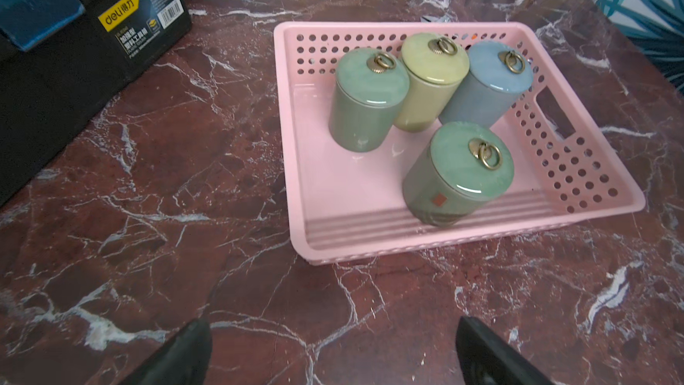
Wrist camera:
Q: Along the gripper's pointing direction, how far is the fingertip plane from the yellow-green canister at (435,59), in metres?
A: 0.247 metres
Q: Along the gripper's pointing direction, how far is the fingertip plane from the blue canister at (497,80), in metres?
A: 0.243 metres
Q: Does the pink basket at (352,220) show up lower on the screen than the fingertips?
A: no
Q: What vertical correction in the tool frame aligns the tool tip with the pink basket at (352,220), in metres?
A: down: 0.082 metres
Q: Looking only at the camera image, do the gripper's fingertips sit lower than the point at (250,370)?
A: no
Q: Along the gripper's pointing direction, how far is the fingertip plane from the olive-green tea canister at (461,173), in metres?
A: 0.145 metres
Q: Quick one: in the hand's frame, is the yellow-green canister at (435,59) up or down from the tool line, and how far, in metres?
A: up: 0.071 metres
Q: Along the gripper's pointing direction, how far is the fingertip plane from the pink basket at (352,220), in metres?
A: 0.182 metres
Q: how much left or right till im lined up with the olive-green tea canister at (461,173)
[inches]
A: right: 4.5 inches
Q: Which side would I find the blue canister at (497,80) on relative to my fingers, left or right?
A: right
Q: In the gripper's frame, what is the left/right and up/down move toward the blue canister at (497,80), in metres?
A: right: 0.183 metres, then up: 0.052 metres
